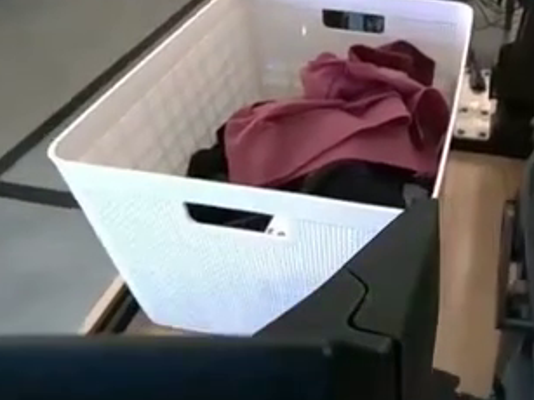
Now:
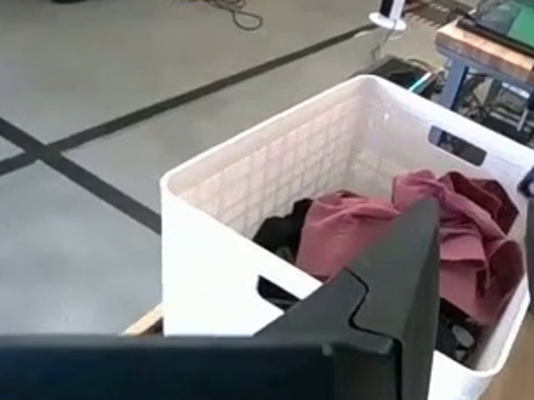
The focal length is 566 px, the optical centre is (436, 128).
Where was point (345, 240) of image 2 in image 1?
[267, 145]
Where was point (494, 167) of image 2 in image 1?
[399, 29]
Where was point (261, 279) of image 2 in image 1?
[186, 203]
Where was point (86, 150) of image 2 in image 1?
[21, 167]
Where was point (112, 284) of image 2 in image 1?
[105, 278]
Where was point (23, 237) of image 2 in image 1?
out of view
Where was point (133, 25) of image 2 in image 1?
[13, 27]
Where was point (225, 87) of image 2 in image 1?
[138, 57]
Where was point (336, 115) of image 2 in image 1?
[223, 32]
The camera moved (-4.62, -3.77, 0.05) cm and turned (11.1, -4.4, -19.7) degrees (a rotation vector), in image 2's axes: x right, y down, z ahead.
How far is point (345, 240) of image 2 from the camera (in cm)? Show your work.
Match in image 1: (267, 145)
Lens distortion: small
Without the rotation = (267, 145) rotated by (-11.1, 4.4, 19.7) degrees = (296, 202)
Disparity in x = 296 - 345 = -49 px
Pixels from centre = 296 - 436 = -140 px
Depth = (focal length × move right - pixels from centre × move ahead) / disparity = (566 × (-4.62) - (-140) × 0.05) / (-49) = (-2614.92 - (-7)) / (-49) = -2607.92 / (-49) = 53.2 cm
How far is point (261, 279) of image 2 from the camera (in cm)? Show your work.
Match in image 1: (186, 203)
Lens distortion: small
Without the rotation = (186, 203) rotated by (-11.1, 4.4, 19.7) degrees = (200, 229)
Disparity in x = 200 - 261 = -61 px
Pixels from centre = 200 - 436 = -236 px
Depth = (focal length × move right - pixels from centre × move ahead) / disparity = (566 × (-4.62) - (-236) × 0.05) / (-61) = (-2614.92 - (-11.8)) / (-61) = -2603.12 / (-61) = 42.7 cm
